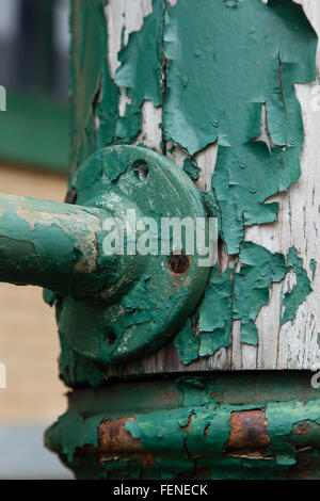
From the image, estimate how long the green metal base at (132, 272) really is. ~100 millimeters
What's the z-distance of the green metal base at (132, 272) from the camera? ~469 millimeters
